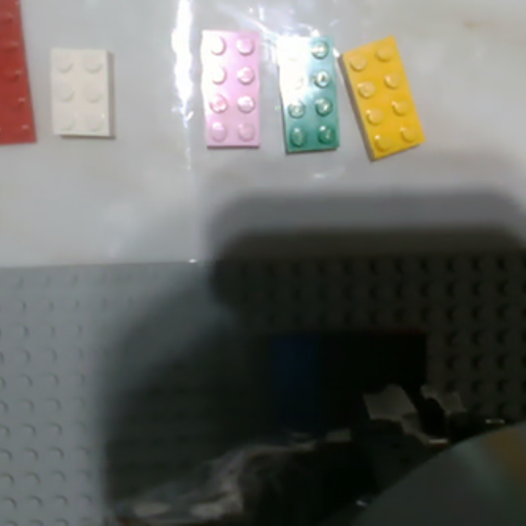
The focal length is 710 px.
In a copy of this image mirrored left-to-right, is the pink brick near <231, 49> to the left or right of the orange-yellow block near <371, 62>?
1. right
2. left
1. right
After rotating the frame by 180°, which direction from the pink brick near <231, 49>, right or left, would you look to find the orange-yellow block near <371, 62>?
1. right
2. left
2. left
